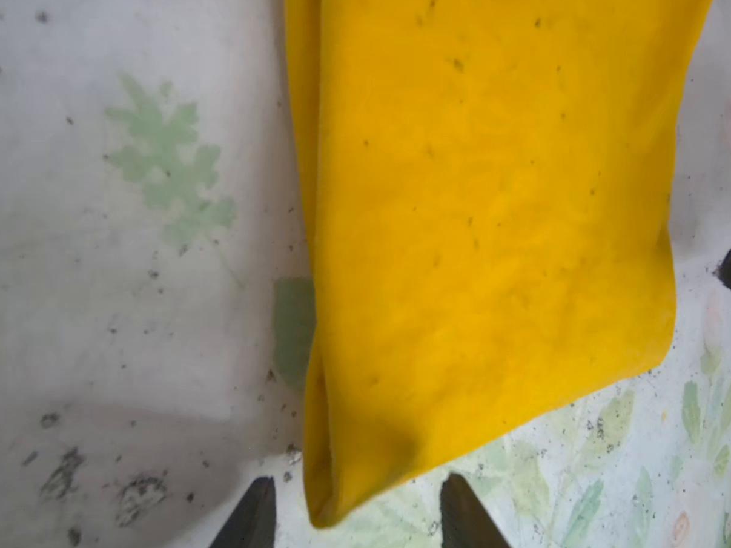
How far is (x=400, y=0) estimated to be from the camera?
0.301 feet

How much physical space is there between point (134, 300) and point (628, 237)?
17.6 cm

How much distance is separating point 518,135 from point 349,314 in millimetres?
74

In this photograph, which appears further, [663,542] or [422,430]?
[663,542]

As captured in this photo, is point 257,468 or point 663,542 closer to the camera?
point 257,468

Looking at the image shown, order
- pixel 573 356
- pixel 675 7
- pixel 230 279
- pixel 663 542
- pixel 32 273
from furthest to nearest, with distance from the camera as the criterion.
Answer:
pixel 663 542
pixel 675 7
pixel 573 356
pixel 230 279
pixel 32 273

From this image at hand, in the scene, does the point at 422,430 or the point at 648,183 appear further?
the point at 648,183

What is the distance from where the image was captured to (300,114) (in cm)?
9.9

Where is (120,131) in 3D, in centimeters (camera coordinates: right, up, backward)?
(-5.0, 2.7, -8.3)

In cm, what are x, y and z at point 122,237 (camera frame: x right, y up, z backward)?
(-5.1, 0.7, -8.4)

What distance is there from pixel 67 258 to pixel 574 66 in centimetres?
15.3

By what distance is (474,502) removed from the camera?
83mm

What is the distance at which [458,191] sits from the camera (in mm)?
106

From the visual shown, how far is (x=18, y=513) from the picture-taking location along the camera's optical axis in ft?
0.26

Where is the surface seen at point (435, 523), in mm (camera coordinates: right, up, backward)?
(24, -82, -144)

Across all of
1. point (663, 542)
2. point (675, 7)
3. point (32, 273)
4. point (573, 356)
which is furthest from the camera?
point (663, 542)

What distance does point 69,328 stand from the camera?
8.0 cm

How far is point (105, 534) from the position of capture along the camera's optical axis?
8.7 cm

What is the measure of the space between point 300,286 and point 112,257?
0.04 metres

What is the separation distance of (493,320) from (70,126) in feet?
0.35

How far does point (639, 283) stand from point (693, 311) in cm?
14.4

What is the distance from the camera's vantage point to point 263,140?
0.325 ft

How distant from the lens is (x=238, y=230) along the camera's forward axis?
0.320ft
